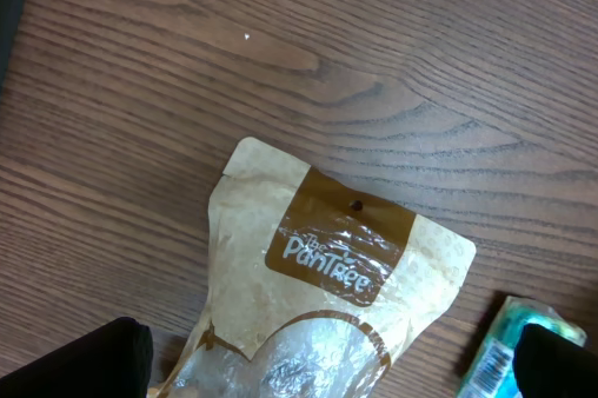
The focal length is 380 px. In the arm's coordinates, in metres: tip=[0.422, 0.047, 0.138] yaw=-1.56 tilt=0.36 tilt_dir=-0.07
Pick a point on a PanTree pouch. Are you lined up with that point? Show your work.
PanTree pouch: at (337, 270)
Where the gripper would land: (322, 245)
Offset right in the picture ~ 0.008 m
Offset up in the picture ~ -0.015 m
Picture right, in the arm's axes = (cos(yaw), sin(yaw)) = (cos(-1.56), sin(-1.56)) = (0.011, -1.000)
Picture up, in the arm's axes = (-sin(yaw), cos(yaw)) = (1.000, 0.011)
Move = offset right * picture right + offset up * picture up = 0.008 * (0.011, -1.000) + (-0.015) * (1.000, 0.011) = (-0.015, -0.008) m
New position = tip + move = (0.422, 0.047) + (-0.015, -0.008) = (0.407, 0.039) m
Distance to move = sqrt((-0.015)**2 + (-0.008)**2) = 0.017 m
Lined up (within 0.02 m)? 0.017 < 0.02, so yes
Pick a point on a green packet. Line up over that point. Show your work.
Green packet: at (489, 397)
Where the gripper would land: (322, 245)
Offset right in the picture ~ 0.098 m
Offset up in the picture ~ -0.090 m
Picture right, in the arm's axes = (cos(yaw), sin(yaw)) = (cos(-1.56), sin(-1.56)) = (0.011, -1.000)
Picture up, in the arm's axes = (-sin(yaw), cos(yaw)) = (1.000, 0.011)
Move = offset right * picture right + offset up * picture up = 0.098 * (0.011, -1.000) + (-0.090) * (1.000, 0.011) = (-0.089, -0.099) m
New position = tip + move = (0.422, 0.047) + (-0.089, -0.099) = (0.333, -0.052) m
Distance to move = sqrt((-0.089)**2 + (-0.099)**2) = 0.133 m
Lined up already (within 0.02 m)? 0.133 >= 0.02, so no
